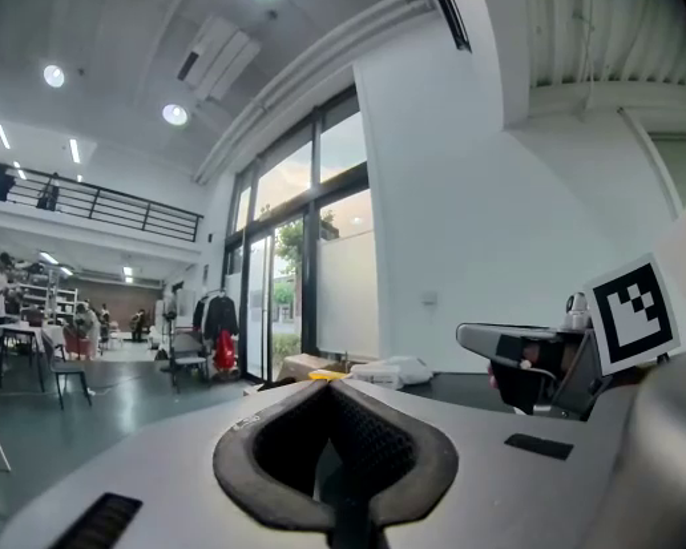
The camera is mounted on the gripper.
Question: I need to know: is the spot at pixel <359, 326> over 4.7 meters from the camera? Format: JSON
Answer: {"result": false}

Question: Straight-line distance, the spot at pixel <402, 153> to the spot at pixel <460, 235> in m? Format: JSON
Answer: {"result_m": 0.87}

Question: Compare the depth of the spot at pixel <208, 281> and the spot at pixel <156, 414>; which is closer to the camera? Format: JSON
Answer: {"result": "spot at pixel <156, 414>"}

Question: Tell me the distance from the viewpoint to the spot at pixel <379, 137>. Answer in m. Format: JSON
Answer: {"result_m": 1.69}

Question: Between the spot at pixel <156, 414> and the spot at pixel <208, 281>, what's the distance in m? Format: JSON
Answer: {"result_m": 2.63}

